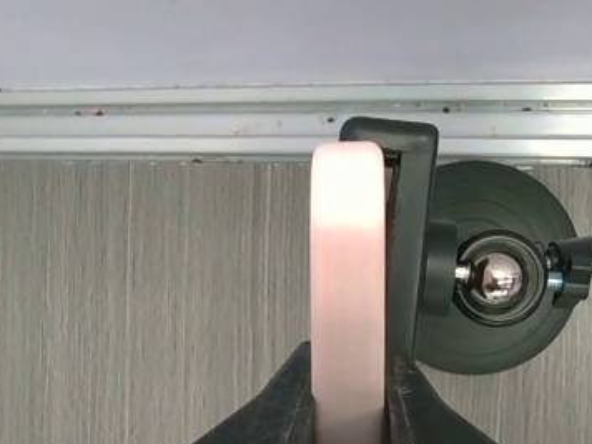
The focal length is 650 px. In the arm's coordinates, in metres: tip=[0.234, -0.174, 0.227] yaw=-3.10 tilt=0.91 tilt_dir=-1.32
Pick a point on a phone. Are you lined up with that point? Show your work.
Phone: at (348, 345)
Spot straight below the gripper: (454, 333)
Offset right in the image ≈ 0.009 m, ignoring height (the point only appears left of the landing spot because of the viewpoint)
Offset up in the image ≈ 0.008 m
Image right, in the arm's axes = (cos(yaw), sin(yaw)) = (cos(-3.10), sin(-3.10)) = (-0.999, -0.042)
Image up, in the arm's axes = (-sin(yaw), cos(yaw)) = (0.042, -0.999)
Move = offset right × image right + offset up × image up = 0.009 × (-0.999, -0.042) + 0.008 × (0.042, -0.999) = (-0.009, -0.008) m
New position = tip + move = (0.234, -0.174) + (-0.009, -0.008) = (0.225, -0.182) m
Distance to move = √((-0.009)² + (-0.008)²) = 0.012 m
Lined up (within 0.02 m)? 0.012 < 0.02, so yes
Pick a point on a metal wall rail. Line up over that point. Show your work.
Metal wall rail: at (331, 108)
Spot straight below the gripper: (454, 333)
Offset right in the image ≈ -0.082 m
Offset up in the image ≈ 0.133 m
Image right, in the arm's axes = (cos(yaw), sin(yaw)) = (cos(-3.10), sin(-3.10)) = (-0.999, -0.042)
Image up, in the arm's axes = (-sin(yaw), cos(yaw)) = (0.042, -0.999)
Move = offset right × image right + offset up × image up = -0.082 × (-0.999, -0.042) + 0.133 × (0.042, -0.999) = (0.088, -0.129) m
New position = tip + move = (0.234, -0.174) + (0.088, -0.129) = (0.322, -0.303) m
Distance to move = √(0.088² + (-0.129)²) = 0.156 m
Lined up before the move (within 0.02 m)? 0.156 ≥ 0.02, so no
